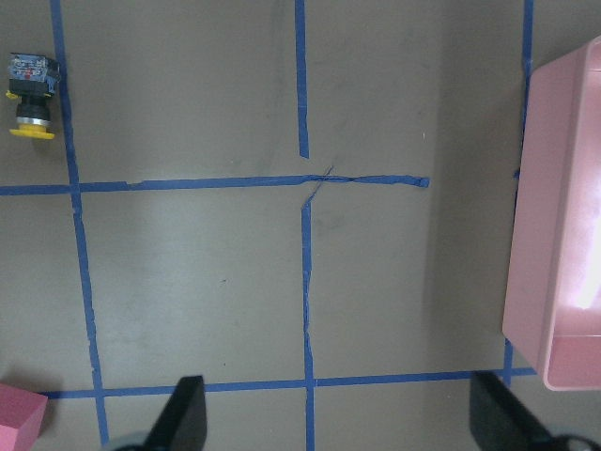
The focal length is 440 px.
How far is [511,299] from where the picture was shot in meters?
0.49

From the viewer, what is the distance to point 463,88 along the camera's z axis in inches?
18.10

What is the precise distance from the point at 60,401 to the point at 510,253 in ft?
1.79

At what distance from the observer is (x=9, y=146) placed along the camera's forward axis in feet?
1.48

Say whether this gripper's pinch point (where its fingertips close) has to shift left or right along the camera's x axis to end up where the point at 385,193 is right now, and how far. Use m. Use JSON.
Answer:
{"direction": "right", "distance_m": 0.079}

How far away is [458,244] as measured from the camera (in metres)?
0.49

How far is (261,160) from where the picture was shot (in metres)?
0.46

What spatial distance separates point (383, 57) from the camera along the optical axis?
1.478 ft

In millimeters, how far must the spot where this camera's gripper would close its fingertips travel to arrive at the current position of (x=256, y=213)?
327

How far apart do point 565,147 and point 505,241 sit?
0.438 feet

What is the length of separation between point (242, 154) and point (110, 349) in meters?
0.27

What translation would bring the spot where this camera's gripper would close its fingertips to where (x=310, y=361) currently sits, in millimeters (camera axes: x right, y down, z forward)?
(-2, 98, 347)

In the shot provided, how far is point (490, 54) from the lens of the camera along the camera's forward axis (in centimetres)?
45.5

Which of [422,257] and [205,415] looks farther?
[422,257]

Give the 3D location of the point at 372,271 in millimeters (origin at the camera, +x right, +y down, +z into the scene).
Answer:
(80, 49, 491)

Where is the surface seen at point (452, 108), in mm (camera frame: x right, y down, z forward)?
(160, -126, 463)

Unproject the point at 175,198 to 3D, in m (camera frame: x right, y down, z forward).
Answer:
(-0.136, -0.030, 0.467)

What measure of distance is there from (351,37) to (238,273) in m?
0.28

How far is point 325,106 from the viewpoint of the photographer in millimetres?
457

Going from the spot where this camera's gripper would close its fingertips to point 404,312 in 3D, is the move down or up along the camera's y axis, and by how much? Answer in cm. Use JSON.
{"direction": "down", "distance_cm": 4.0}

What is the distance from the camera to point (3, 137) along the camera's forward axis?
0.45 m

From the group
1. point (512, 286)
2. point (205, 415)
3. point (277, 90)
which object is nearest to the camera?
point (205, 415)

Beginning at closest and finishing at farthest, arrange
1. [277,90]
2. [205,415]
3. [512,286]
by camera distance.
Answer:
[205,415] → [277,90] → [512,286]

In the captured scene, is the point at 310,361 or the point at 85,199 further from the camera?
the point at 310,361

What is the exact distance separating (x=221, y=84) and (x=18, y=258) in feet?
0.95

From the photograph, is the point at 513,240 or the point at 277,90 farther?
the point at 513,240

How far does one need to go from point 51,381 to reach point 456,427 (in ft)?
1.58
